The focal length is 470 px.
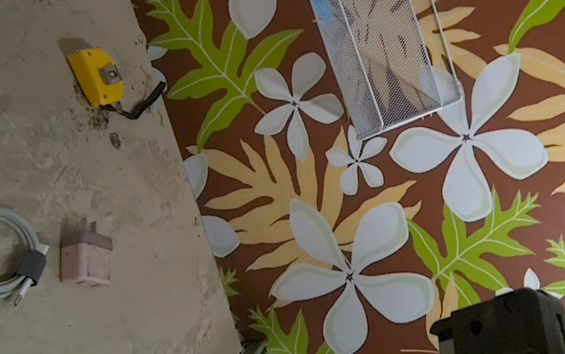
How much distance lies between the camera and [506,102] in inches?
25.45

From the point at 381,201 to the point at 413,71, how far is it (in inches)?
7.44

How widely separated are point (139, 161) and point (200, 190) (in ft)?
0.620

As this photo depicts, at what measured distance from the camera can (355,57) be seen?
0.594 meters

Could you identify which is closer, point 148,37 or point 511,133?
point 511,133

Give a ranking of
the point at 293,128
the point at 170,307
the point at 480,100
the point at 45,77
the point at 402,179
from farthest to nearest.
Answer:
the point at 293,128, the point at 402,179, the point at 480,100, the point at 170,307, the point at 45,77

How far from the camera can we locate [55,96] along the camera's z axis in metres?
0.541

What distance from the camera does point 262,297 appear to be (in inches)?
31.87

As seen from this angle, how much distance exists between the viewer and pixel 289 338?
803 mm

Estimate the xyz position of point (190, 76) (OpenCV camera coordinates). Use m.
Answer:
(-0.138, -0.145, 0.799)

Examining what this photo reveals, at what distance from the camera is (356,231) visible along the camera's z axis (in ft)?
2.433

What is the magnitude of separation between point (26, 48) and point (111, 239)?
193 mm

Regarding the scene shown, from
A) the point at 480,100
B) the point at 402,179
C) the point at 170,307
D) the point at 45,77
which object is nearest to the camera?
the point at 45,77

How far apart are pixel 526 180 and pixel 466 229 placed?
0.362ft

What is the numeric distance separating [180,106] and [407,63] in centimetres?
36.9

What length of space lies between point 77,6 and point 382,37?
0.389m

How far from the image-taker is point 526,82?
0.636m

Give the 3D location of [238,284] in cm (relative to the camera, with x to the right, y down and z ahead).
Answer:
(-6.9, 17.5, 82.0)

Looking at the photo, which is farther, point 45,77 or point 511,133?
point 511,133

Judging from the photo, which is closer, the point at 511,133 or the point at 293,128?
the point at 511,133

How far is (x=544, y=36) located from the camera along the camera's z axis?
0.622 m

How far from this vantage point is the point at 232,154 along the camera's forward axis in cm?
79.4

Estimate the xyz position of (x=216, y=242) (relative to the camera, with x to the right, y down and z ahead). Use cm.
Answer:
(-10.5, 10.7, 82.4)
